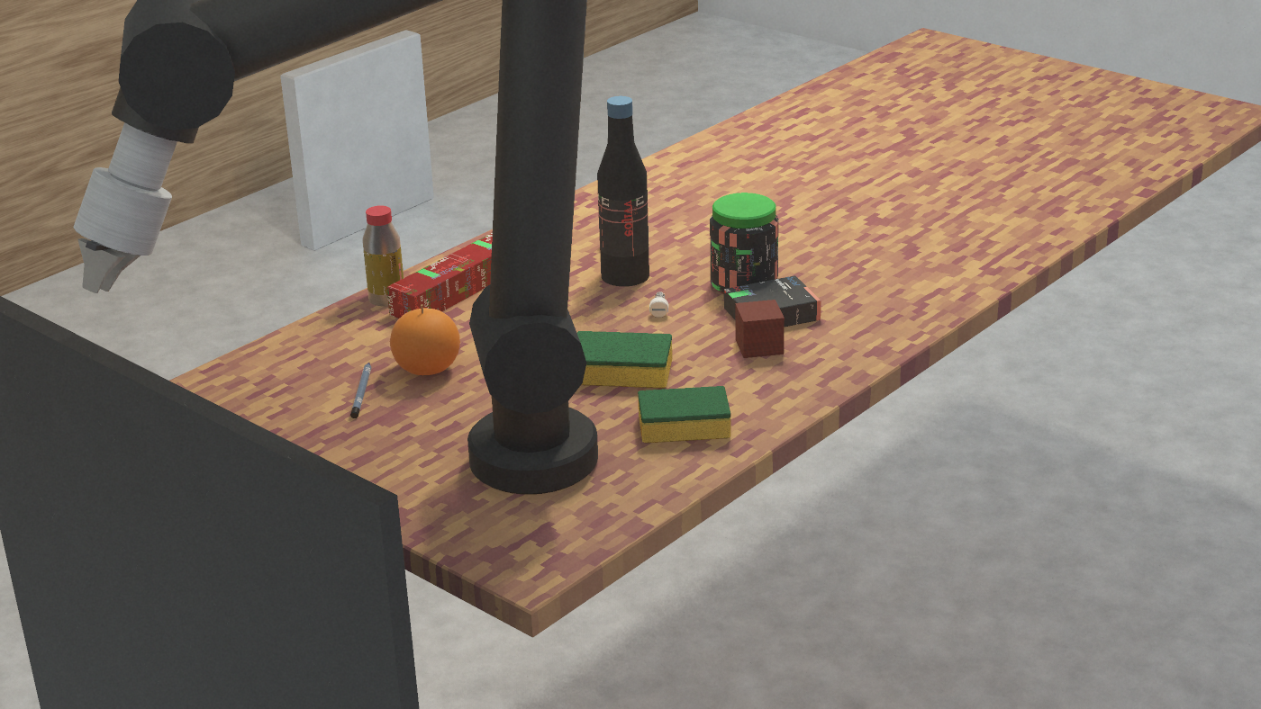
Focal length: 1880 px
Camera distance of the bolt at (658, 305)?
Options: 0.32 m | 2.22 m | 0.61 m | 1.17 m
2.22 m

Report the depth value at the sponge at (684, 414).
Options: 1.97 m | 7.60 m | 4.84 m | 3.09 m
1.97 m

How far is the point at (716, 229) from me, looking through this camera?
Options: 3.20 m | 2.24 m | 6.57 m | 4.59 m
2.24 m

Tell me how far it is between the bottle at (381, 254) and the sponge at (684, 414).
Options: 0.15 m | 0.27 m | 0.48 m | 0.09 m
0.48 m

how far away is the bottle at (381, 254) from the camera in this shot
Options: 3.26 m | 1.54 m | 2.24 m
2.24 m

is the block at (759, 328) further away than 0.97 m from cam
Options: Yes | No
Yes

What is the distance between the camera and the point at (798, 313)?
Options: 1.03 m | 0.48 m | 2.20 m
2.20 m

Tell me how far into the scene the point at (898, 583) sits, measured from the camera.
Options: 3.21 m | 0.83 m | 2.05 m | 1.31 m
3.21 m

